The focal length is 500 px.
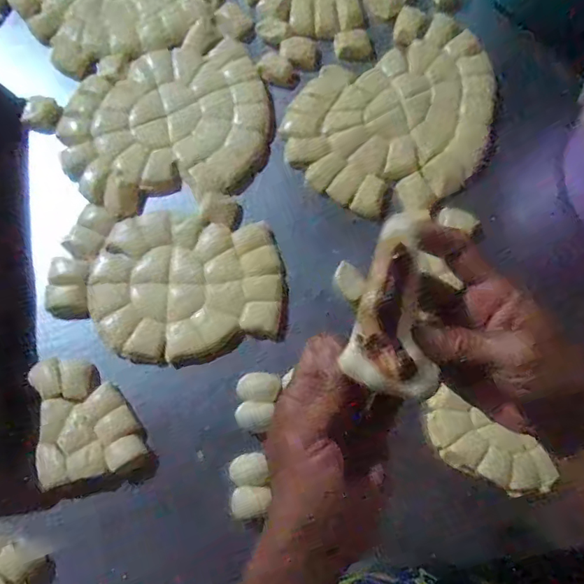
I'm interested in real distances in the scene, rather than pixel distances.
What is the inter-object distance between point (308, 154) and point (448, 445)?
13.88 inches

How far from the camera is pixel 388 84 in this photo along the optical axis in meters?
0.610

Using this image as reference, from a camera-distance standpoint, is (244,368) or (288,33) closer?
(244,368)

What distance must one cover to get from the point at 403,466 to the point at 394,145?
14.92 inches

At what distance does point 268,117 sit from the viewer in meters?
0.602

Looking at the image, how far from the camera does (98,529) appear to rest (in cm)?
48.4

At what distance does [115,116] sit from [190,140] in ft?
0.290

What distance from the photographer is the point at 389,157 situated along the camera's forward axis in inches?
23.22

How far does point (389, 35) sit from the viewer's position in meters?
0.653

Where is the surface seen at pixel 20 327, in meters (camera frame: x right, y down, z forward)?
(-0.322, 0.043, 0.587)

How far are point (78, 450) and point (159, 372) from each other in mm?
110

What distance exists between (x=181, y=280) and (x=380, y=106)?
305 millimetres

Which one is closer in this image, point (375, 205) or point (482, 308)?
point (482, 308)

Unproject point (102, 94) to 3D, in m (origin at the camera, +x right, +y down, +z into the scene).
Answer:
(-0.217, -0.224, 0.586)

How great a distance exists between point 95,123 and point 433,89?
0.389 metres

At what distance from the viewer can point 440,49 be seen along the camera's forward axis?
2.051 ft

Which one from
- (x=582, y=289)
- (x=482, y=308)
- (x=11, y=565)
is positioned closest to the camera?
(x=482, y=308)

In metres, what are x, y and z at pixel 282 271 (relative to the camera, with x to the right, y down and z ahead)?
(-0.011, -0.022, 0.563)

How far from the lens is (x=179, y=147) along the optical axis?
58.0 centimetres

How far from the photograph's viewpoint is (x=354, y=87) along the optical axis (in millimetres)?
611

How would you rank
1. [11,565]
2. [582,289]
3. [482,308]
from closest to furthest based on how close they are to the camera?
1. [482,308]
2. [11,565]
3. [582,289]

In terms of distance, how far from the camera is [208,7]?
2.071 ft

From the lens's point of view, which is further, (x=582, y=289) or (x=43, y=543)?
(x=582, y=289)
